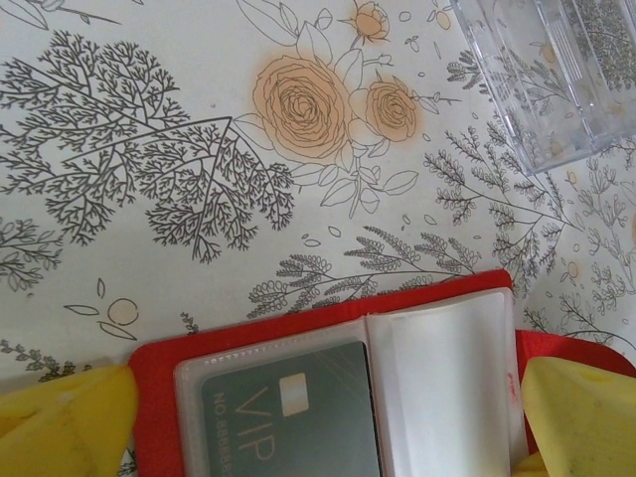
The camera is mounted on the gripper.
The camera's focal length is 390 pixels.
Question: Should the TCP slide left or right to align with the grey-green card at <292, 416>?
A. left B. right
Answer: A.

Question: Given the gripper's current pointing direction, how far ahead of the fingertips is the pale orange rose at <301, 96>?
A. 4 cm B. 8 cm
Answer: B.

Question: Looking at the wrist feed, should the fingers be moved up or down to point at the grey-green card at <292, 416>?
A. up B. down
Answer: B.

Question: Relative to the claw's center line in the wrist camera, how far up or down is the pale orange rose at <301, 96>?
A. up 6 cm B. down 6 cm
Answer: A.

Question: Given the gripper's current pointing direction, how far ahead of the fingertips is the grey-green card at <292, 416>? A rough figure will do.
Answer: 1 cm.

